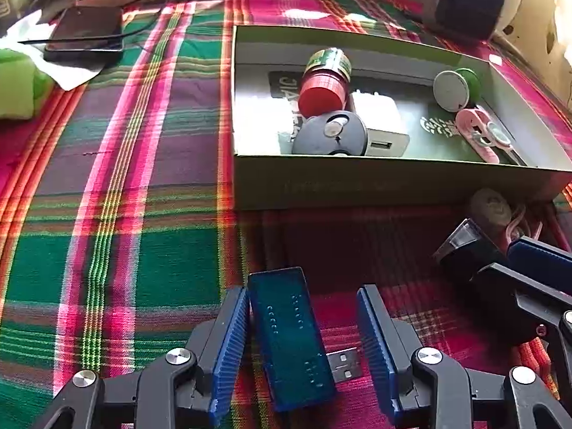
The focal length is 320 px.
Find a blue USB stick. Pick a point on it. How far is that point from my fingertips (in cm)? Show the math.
Where the fingertips would meet: at (300, 295), depth: about 13.1 cm
Blue USB stick: at (292, 343), depth: about 10.7 cm
Forward = object depth - fingertip depth = 10.7 - 13.1 = -2.4 cm
Right of the fingertips: about -0.3 cm
Down from the fingertips: about 1.2 cm
Total distance = sqrt(forward^2 + right^2 + down^2) = sqrt((-2.4)^2 + (-0.3)^2 + 1.2^2) = 2.7 cm
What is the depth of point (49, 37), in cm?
19.3
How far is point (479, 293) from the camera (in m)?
0.12
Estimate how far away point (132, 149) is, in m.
0.17
